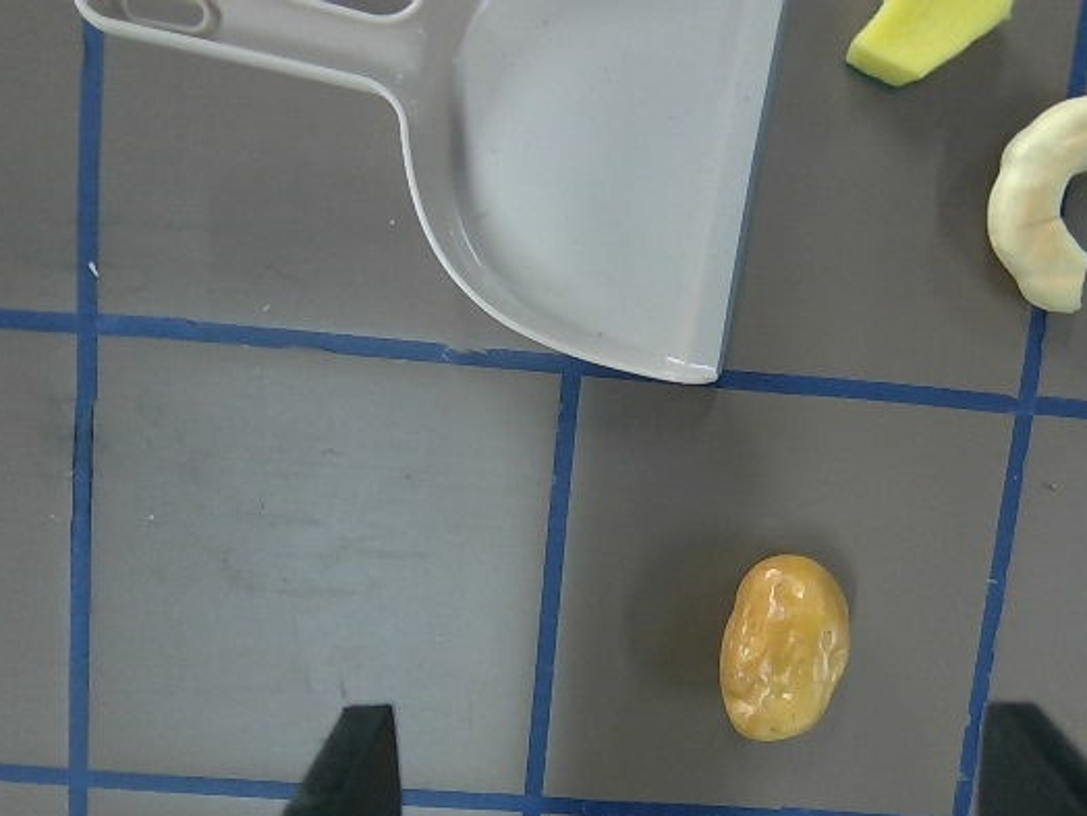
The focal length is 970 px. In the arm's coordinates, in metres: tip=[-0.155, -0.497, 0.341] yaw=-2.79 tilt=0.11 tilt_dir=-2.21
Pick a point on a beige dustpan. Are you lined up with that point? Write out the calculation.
Beige dustpan: pixel (602, 169)
Where the gripper would land: (596, 472)
Offset right in the image ≈ 0.006 m
Offset up in the image ≈ 0.149 m
Image right, in the arm's axes = (cos(yaw), sin(yaw)) = (cos(-2.79), sin(-2.79)) = (-0.939, -0.344)
Image up, in the arm's axes = (-sin(yaw), cos(yaw)) = (0.344, -0.939)
Move = offset right × image right + offset up × image up = 0.006 × (-0.939, -0.344) + 0.149 × (0.344, -0.939) = (0.046, -0.142) m
Goal = tip + move = (-0.155, -0.497) + (0.046, -0.142) = (-0.109, -0.639) m
Length of the move = √(0.046² + (-0.142)²) = 0.149 m
Lined up (within 0.02 m)? 0.149 ≥ 0.02, so no
